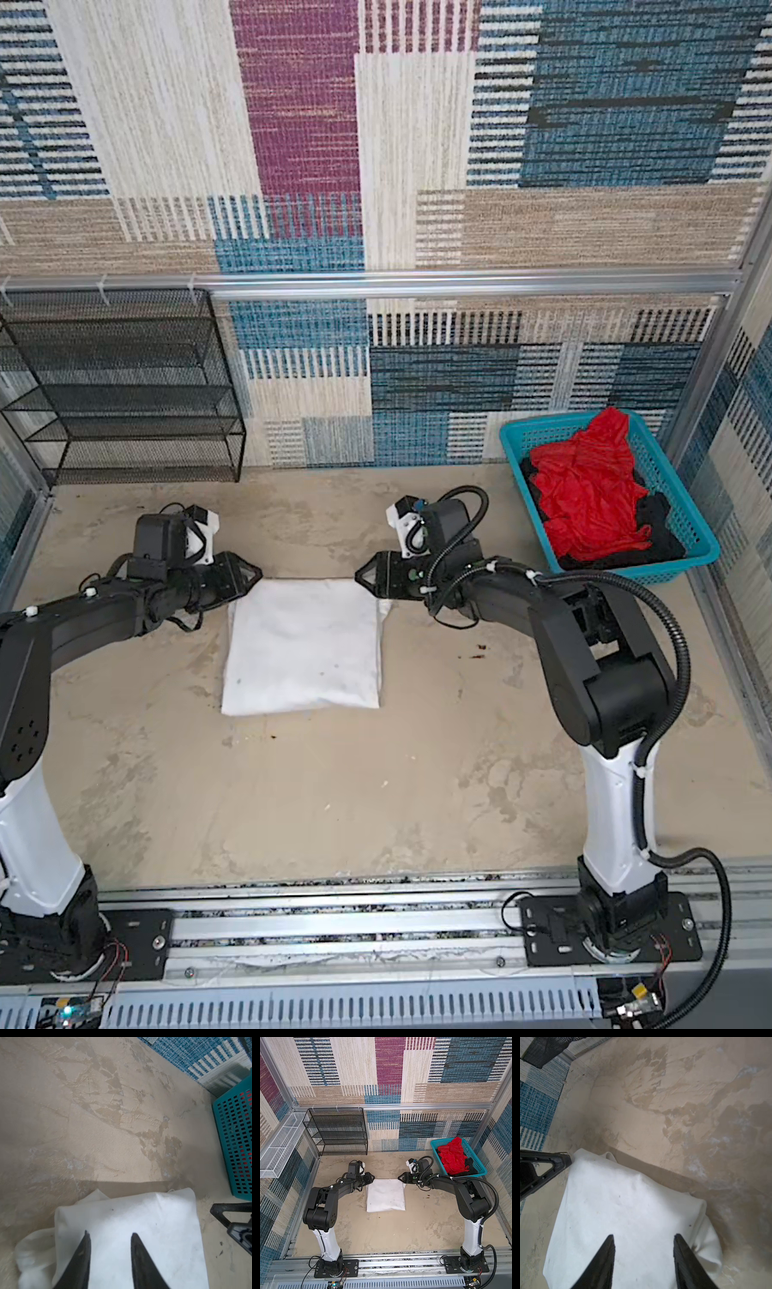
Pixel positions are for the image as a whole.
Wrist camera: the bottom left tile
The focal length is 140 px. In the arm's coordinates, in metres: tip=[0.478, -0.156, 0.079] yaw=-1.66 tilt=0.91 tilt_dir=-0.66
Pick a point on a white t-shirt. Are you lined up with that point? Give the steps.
White t-shirt: at (135, 1222)
Where the gripper would land, going straight down: (88, 1232)
Error right in the image ≈ 0.059 m
Error up in the image ≈ 0.002 m
Image right, in the arm's axes = (cos(yaw), sin(yaw)) = (cos(-1.66), sin(-1.66)) = (-0.089, -0.996)
Image up, in the arm's axes = (-sin(yaw), cos(yaw)) = (0.996, -0.089)
Move = error right × image right + error up × image up = 0.059 × (-0.089, -0.996) + 0.002 × (0.996, -0.089) = (-0.003, -0.059) m
New position = tip + move = (0.478, -0.156) + (-0.003, -0.059) = (0.475, -0.215) m
Distance to move = √((-0.003)² + (-0.059)²) = 0.059 m
Lined up (within 0.02 m)? 0.059 ≥ 0.02, so no
